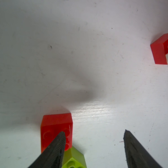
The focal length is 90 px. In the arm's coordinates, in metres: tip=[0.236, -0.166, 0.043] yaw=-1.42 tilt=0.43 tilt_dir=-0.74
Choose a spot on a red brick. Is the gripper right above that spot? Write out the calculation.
Red brick: pixel (162, 47)
Going straight down, the gripper lands at: (86, 117)
Error right in the picture: about 0.100 m
Error up in the picture: about 0.086 m
Picture right, in the arm's axes = (cos(yaw), sin(yaw)) = (cos(-1.42), sin(-1.42)) = (0.150, -0.989)
Picture up, in the arm's axes = (-sin(yaw), cos(yaw)) = (0.989, 0.150)
Move = error right * picture right + error up * picture up = 0.100 * (0.150, -0.989) + 0.086 * (0.989, 0.150) = (0.100, -0.086) m
New position = tip + move = (0.236, -0.166) + (0.100, -0.086) = (0.336, -0.252) m
Distance to move = sqrt(0.100^2 + (-0.086)^2) = 0.132 m
Lined up (within 0.02 m)? 0.132 >= 0.02, so no
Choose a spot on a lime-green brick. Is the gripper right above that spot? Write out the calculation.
Lime-green brick: pixel (74, 158)
Going straight down, the gripper lands at: (86, 117)
Error right in the picture: about -0.020 m
Error up in the picture: about -0.038 m
Picture right, in the arm's axes = (cos(yaw), sin(yaw)) = (cos(-1.42), sin(-1.42)) = (0.150, -0.989)
Picture up, in the arm's axes = (-sin(yaw), cos(yaw)) = (0.989, 0.150)
Move = error right * picture right + error up * picture up = -0.020 * (0.150, -0.989) + (-0.038) * (0.989, 0.150) = (-0.041, 0.014) m
New position = tip + move = (0.236, -0.166) + (-0.041, 0.014) = (0.195, -0.152) m
Distance to move = sqrt((-0.041)^2 + 0.014^2) = 0.043 m
Lined up (within 0.02 m)? 0.043 >= 0.02, so no
